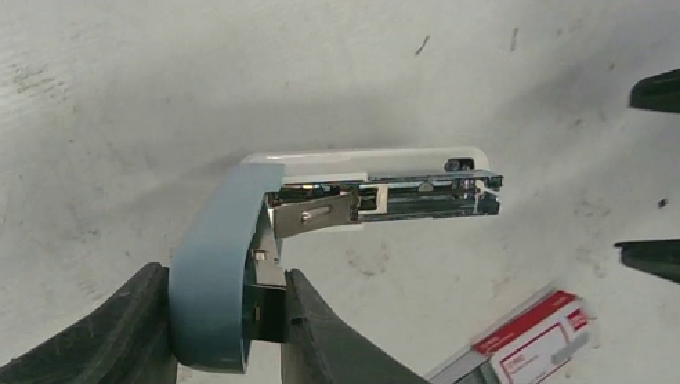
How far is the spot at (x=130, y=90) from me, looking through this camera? 24.7 cm.
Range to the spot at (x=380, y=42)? 30.6 cm.
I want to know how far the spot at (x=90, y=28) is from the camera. 23.7 cm.
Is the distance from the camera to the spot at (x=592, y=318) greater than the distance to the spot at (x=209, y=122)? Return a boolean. True
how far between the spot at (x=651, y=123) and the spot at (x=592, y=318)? 13.4 cm.
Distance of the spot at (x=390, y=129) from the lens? 31.1 cm.
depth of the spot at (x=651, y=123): 40.3 cm.
